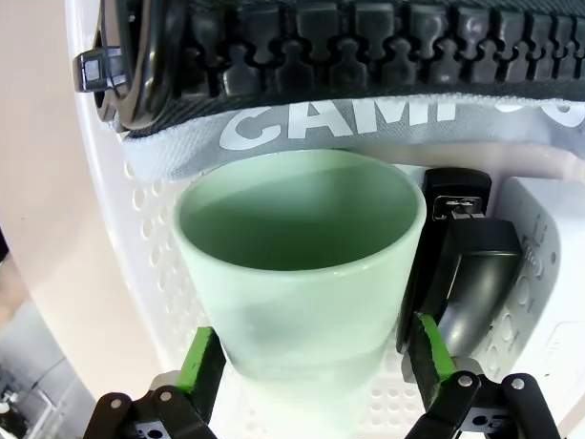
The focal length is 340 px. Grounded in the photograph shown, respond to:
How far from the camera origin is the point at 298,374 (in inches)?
4.16

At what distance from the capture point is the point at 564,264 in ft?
0.318

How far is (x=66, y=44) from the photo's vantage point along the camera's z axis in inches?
6.02

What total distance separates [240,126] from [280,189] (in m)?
0.028

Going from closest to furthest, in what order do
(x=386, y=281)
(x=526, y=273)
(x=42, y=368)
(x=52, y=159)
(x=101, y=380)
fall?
(x=386, y=281) < (x=526, y=273) < (x=52, y=159) < (x=101, y=380) < (x=42, y=368)

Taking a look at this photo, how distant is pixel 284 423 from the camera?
5.20 inches

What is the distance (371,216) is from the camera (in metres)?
0.125

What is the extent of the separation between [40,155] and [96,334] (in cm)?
16.9

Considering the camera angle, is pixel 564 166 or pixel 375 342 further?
pixel 564 166

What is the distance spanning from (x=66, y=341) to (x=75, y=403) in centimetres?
252.0

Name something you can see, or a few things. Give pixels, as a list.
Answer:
- pale green cup [298, 264]

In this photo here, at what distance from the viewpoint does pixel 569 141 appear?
11.6 centimetres

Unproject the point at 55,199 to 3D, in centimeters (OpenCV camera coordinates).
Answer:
(-16.8, -1.6, 20.5)

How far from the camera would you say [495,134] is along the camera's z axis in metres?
0.127

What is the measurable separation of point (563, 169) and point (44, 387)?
3.041m

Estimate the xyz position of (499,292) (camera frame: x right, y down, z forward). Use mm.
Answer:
(88, 30, 126)

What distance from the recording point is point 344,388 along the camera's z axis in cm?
11.6

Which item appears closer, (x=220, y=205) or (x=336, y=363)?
(x=336, y=363)
